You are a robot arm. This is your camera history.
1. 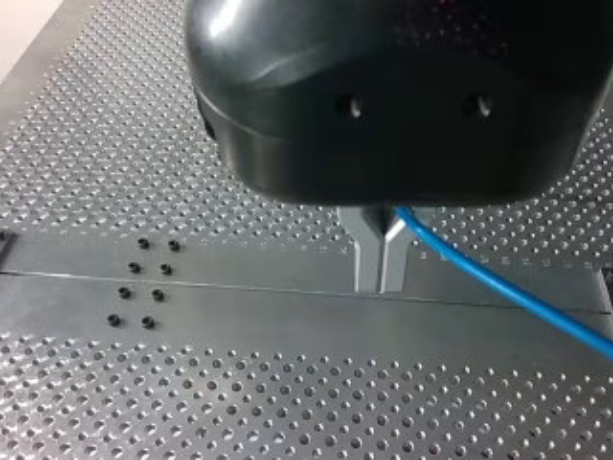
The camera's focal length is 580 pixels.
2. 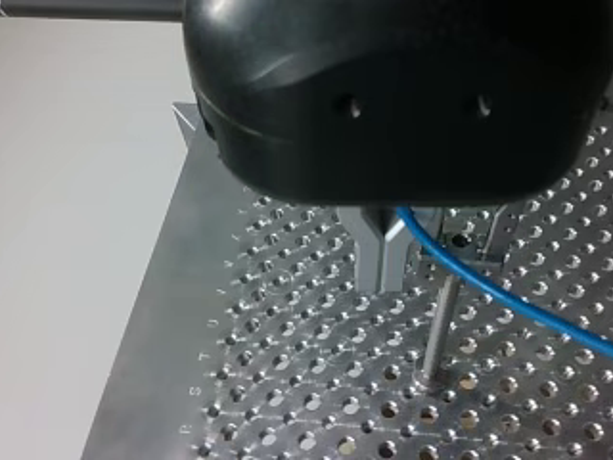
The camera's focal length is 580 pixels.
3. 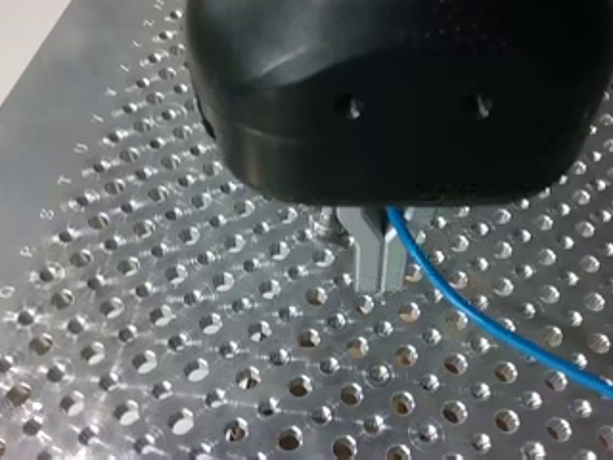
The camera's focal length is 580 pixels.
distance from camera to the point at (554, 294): 25.0 cm
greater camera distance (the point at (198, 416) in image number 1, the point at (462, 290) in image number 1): The point at (462, 290) in image number 1
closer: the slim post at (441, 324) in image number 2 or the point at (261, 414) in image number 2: The slim post at (441, 324) in image number 2
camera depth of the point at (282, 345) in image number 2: 32.1 cm
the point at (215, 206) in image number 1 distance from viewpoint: 62.0 cm
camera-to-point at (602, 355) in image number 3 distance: 23.4 cm
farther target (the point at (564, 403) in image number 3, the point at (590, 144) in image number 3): The point at (590, 144) in image number 3
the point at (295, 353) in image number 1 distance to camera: 49.8 cm
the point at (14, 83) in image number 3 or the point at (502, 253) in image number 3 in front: The point at (502, 253) in image number 3
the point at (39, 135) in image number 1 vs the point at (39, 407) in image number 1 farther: The point at (39, 135) in image number 1
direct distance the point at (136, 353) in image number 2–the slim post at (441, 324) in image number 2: 17.3 cm
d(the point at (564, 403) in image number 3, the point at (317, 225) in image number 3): 12.7 cm
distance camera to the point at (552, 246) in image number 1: 57.3 cm
